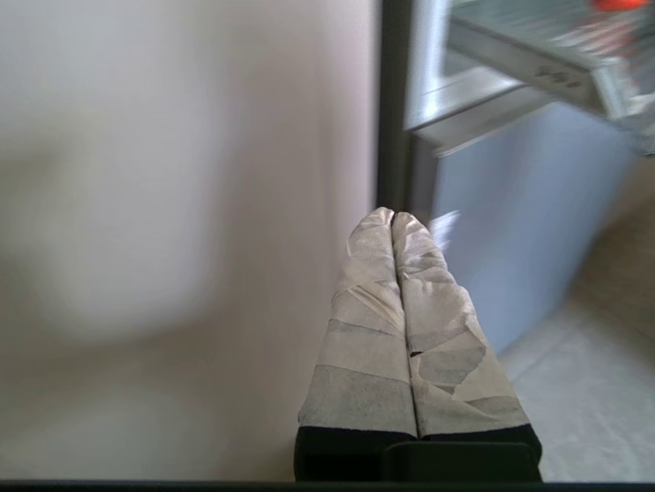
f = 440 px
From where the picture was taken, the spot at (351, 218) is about sixty centimetres away.
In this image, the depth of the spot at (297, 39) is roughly forty centimetres.
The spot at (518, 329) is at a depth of one hundred twelve centimetres.
